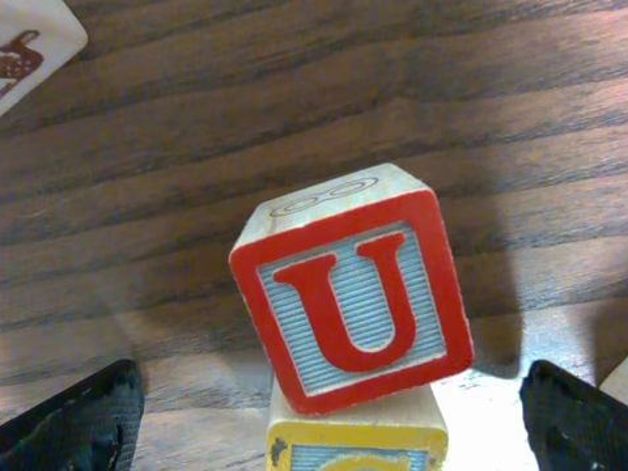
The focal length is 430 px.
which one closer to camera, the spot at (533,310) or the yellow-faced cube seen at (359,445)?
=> The yellow-faced cube seen at (359,445).
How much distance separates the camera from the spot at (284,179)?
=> 8.7 cm.
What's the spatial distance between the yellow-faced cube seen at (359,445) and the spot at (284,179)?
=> 5.1 cm.
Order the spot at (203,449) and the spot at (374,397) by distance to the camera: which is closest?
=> The spot at (374,397).
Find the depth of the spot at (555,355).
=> 9.8 cm.
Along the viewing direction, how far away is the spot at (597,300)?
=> 9.4 cm.
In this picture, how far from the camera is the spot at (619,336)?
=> 9.7 cm.
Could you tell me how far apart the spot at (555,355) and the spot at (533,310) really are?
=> 1.4 cm.
